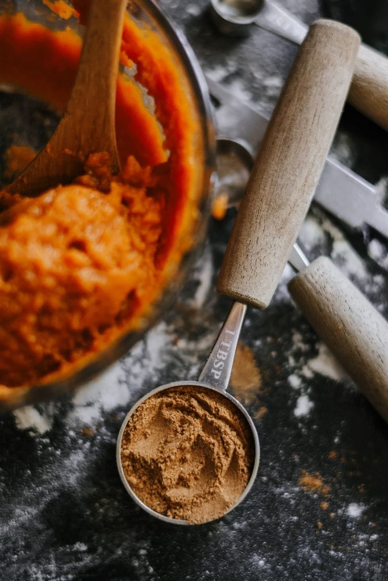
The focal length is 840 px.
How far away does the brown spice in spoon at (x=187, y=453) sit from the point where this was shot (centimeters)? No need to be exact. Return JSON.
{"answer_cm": 24}
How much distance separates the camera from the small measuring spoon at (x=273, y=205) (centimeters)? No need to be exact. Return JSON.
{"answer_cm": 25}
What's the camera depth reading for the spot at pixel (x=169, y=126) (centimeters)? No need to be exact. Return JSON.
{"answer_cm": 24}
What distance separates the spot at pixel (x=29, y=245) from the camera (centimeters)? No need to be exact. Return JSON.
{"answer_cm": 22}
